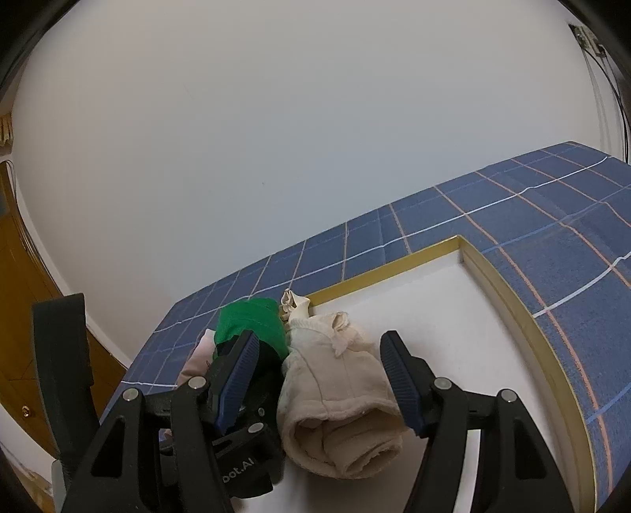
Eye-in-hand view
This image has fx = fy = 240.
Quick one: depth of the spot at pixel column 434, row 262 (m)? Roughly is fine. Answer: 0.25 m
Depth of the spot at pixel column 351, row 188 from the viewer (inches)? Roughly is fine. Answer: 19 in
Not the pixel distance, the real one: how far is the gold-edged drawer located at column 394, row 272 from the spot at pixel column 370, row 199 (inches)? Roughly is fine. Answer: 10 in
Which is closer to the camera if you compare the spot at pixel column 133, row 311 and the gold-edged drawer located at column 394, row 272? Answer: the gold-edged drawer located at column 394, row 272
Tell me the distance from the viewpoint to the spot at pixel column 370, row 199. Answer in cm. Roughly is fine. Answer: 48 cm
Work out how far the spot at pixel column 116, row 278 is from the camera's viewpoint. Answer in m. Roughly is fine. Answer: 0.73 m
